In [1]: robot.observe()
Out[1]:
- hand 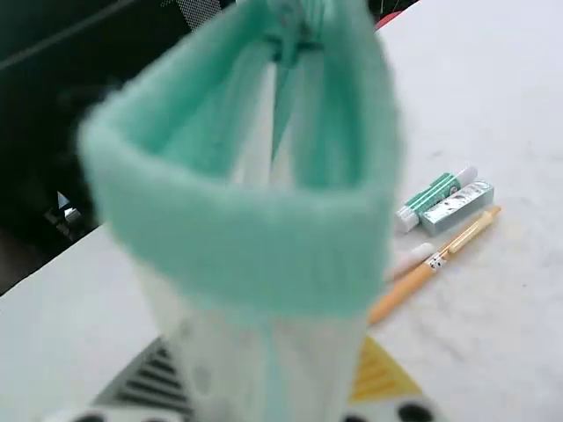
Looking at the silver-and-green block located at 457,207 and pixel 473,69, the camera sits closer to the silver-and-green block located at 457,207.
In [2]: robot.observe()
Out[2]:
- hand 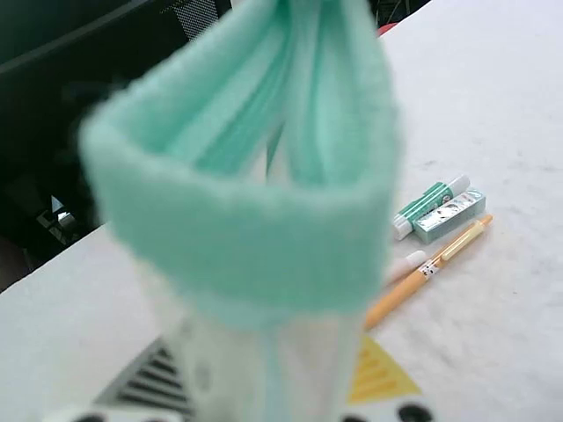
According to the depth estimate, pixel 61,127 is 63 cm from the camera.
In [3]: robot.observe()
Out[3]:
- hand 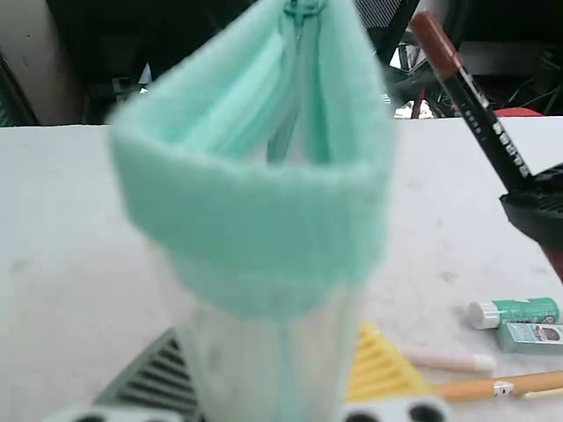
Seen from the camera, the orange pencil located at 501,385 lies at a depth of 26 cm.
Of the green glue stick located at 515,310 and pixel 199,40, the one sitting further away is pixel 199,40.
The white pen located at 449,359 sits 27 cm from the camera.
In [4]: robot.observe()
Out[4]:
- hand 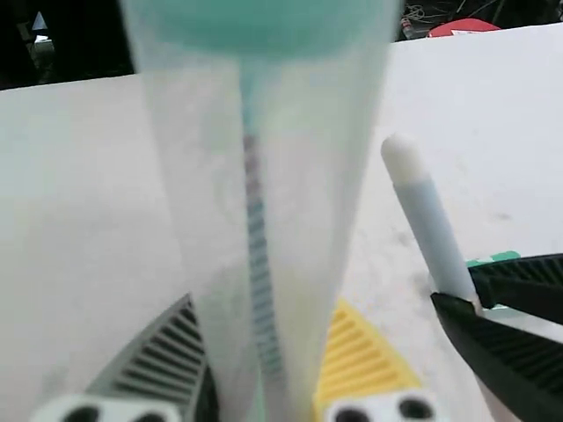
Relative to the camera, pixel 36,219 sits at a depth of 29 cm.
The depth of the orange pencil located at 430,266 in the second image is 31 cm.
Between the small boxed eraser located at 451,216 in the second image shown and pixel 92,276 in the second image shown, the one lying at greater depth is pixel 92,276 in the second image shown.
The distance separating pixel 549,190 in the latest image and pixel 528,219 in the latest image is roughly 4 cm.
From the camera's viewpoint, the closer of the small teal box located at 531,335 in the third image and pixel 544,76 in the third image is the small teal box located at 531,335 in the third image.
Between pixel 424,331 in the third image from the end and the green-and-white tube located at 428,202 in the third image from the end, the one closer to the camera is pixel 424,331 in the third image from the end.
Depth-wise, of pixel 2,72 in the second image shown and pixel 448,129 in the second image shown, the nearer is pixel 448,129 in the second image shown.
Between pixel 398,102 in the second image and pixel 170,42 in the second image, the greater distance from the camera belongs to pixel 170,42 in the second image.
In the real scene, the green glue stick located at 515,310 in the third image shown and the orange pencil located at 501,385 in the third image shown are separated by 5 cm, point to point.
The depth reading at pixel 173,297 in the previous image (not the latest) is 30 cm.
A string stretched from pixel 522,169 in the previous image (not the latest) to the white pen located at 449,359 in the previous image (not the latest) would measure 16 cm.
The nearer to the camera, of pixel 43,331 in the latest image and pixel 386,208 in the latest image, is pixel 43,331 in the latest image.
